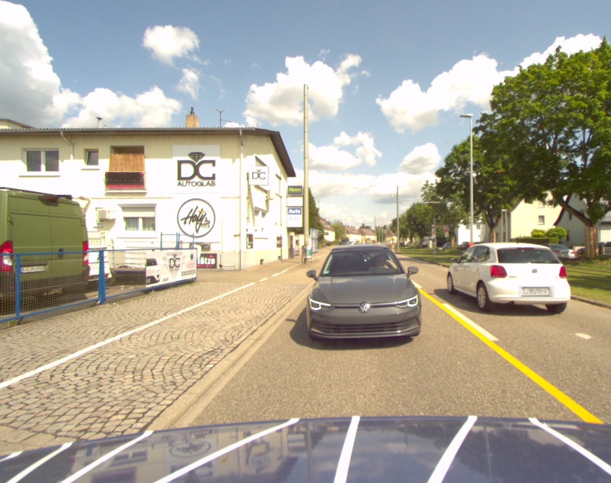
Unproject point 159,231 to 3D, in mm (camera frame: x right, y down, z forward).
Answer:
(-7342, -500, 19305)

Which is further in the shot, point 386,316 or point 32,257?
point 32,257

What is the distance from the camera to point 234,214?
61.3 ft

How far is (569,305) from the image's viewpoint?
491cm

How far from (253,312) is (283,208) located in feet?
63.9

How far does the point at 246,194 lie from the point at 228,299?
30.9 ft

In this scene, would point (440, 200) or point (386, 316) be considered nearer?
point (386, 316)

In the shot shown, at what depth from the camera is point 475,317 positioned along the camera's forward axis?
6765 mm

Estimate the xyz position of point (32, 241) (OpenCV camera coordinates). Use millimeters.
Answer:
(-5594, -3, 8187)

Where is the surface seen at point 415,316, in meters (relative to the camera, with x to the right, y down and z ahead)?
(1.65, 1.10, 4.88)

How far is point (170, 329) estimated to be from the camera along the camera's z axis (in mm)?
6959

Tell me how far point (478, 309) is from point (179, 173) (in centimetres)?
1622

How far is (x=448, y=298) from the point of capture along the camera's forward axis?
9.18 metres

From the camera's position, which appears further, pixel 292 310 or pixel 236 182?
pixel 236 182

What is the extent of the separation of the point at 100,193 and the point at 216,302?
13.4 m

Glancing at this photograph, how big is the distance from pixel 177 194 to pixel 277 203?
7764mm

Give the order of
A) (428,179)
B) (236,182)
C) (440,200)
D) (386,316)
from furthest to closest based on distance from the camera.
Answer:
(428,179), (440,200), (236,182), (386,316)

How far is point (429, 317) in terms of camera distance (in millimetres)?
6980

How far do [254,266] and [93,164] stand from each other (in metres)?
9.81

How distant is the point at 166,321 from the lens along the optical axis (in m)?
7.59

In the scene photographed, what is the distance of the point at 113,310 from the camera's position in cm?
900

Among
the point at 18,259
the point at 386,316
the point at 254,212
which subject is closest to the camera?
the point at 386,316

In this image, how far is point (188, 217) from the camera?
1890cm
